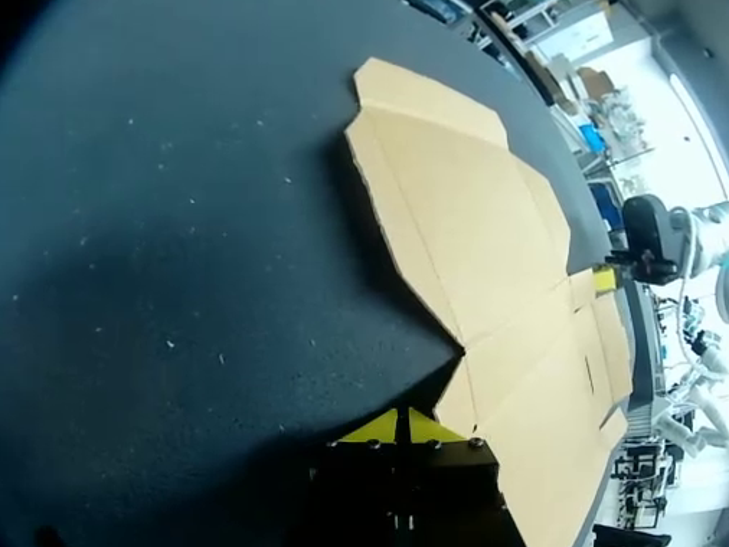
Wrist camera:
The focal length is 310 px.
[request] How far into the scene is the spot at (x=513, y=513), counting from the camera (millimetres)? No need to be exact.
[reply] 120 millimetres.
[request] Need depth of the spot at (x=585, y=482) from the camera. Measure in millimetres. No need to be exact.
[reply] 173 millimetres.
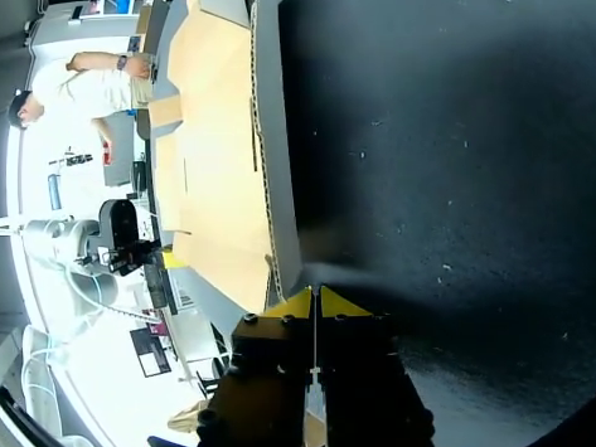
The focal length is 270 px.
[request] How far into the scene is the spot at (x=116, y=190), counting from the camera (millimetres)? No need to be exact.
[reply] 2619 millimetres.
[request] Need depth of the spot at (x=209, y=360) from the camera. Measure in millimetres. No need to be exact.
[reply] 3214 millimetres.
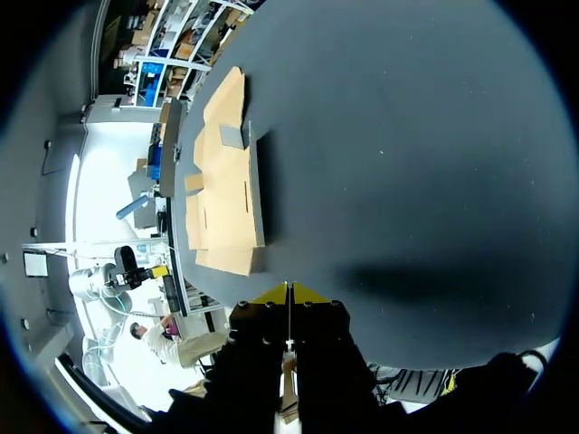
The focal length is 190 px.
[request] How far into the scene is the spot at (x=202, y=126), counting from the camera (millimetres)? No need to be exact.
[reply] 445 millimetres.
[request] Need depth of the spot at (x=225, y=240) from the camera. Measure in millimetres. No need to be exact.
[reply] 308 millimetres.
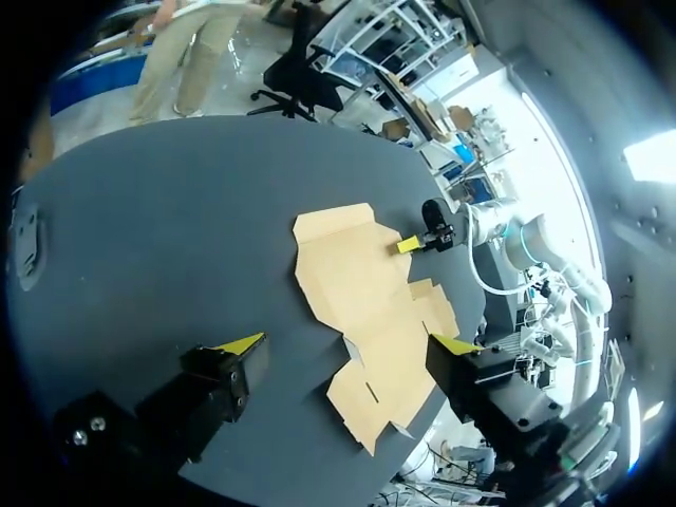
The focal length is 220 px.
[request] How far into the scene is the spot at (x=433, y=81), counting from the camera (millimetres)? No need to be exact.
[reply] 2606 millimetres.
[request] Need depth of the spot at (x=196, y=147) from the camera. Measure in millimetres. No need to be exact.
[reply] 239 millimetres.
